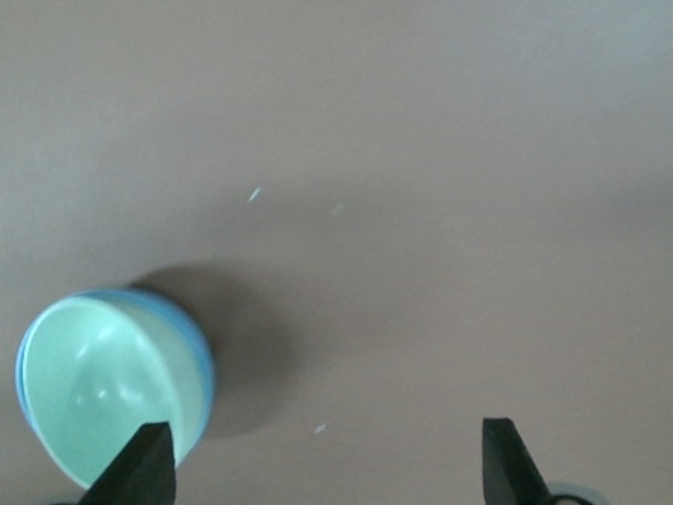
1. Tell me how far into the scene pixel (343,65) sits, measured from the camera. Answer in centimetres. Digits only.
38.5
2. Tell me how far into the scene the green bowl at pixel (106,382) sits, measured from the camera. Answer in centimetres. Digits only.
42.1
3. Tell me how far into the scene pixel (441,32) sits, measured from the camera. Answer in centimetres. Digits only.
37.1
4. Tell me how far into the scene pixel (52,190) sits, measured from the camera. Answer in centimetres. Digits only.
43.1
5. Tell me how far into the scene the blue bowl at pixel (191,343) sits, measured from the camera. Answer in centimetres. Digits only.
38.8
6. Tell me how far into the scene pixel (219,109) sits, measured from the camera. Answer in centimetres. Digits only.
40.3
